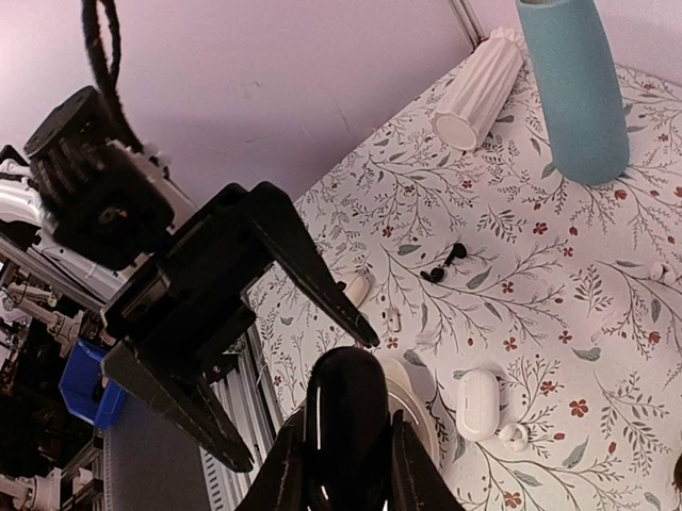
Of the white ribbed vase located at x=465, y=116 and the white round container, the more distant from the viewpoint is the white ribbed vase.
